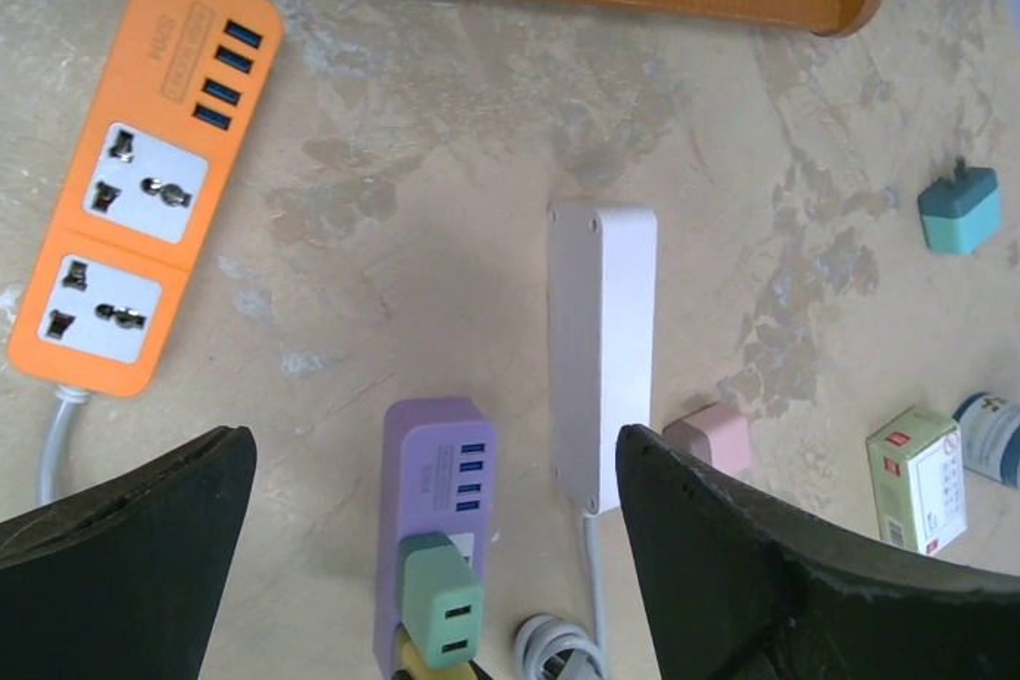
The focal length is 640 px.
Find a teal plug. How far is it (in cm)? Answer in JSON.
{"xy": [961, 202], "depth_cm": 40.5}
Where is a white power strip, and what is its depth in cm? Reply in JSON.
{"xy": [601, 246], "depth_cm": 28.3}
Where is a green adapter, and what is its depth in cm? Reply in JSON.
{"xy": [440, 595], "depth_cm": 26.7}
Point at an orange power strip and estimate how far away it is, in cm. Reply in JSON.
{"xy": [197, 39], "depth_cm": 21.9}
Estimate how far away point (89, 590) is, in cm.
8.3
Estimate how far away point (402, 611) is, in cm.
29.8
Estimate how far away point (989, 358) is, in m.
0.506
